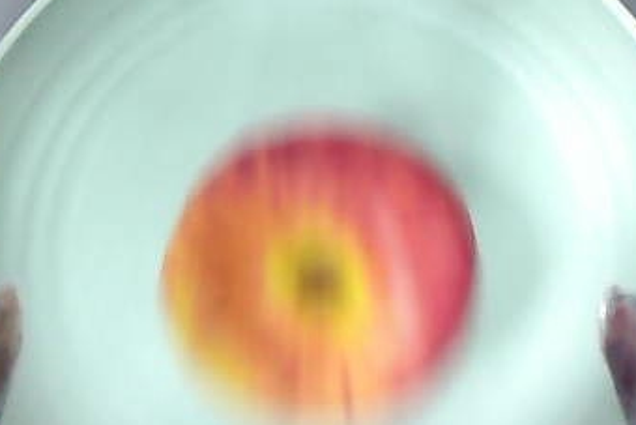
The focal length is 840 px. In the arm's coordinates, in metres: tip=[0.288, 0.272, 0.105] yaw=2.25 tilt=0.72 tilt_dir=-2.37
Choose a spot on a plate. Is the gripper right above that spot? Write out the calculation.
Plate: at (391, 8)
Going straight down, the gripper lands at: (329, 338)
Offset right in the image ≈ 0.015 m
Offset up in the image ≈ 0.103 m
Image right, in the arm's axes = (cos(yaw), sin(yaw)) = (cos(2.25), sin(2.25)) = (-0.628, 0.778)
Image up, in the arm's axes = (-sin(yaw), cos(yaw)) = (-0.778, -0.628)
Move = offset right * image right + offset up * image up = 0.015 * (-0.628, 0.778) + 0.103 * (-0.778, -0.628) = (-0.090, -0.053) m
Target = tip + move = (0.288, 0.272) + (-0.090, -0.053) = (0.198, 0.219) m
Length of the move = sqrt((-0.090)^2 + (-0.053)^2) = 0.104 m
Lined up (within 0.02 m)? 0.104 >= 0.02, so no
